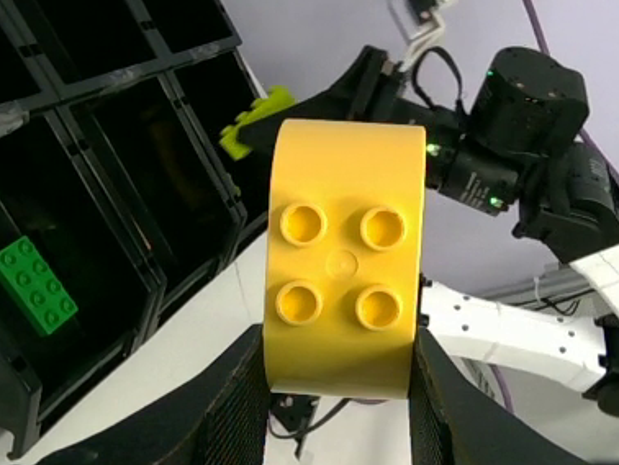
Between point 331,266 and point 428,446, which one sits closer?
point 428,446

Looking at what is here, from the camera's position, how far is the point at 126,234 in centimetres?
44.0

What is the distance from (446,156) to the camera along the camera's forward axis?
460mm

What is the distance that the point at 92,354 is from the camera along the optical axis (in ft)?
1.445

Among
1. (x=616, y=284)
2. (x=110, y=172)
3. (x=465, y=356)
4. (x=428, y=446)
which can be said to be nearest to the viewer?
(x=428, y=446)

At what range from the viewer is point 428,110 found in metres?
0.472

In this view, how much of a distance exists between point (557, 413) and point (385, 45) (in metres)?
0.875

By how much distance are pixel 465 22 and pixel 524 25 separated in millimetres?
66

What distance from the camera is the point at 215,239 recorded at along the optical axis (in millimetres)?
563

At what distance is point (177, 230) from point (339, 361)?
1.502 ft

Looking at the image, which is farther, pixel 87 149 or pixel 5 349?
pixel 87 149

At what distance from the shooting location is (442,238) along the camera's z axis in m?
0.930

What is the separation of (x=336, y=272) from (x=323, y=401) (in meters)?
0.631

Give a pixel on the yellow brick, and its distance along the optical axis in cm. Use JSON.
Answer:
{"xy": [343, 256], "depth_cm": 13.0}

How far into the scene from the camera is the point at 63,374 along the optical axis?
1.399 feet

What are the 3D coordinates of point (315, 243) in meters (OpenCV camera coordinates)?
(0.001, 0.002, 0.129)

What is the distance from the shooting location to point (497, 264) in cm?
93.6

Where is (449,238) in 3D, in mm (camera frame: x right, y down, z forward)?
(206, 9, 927)
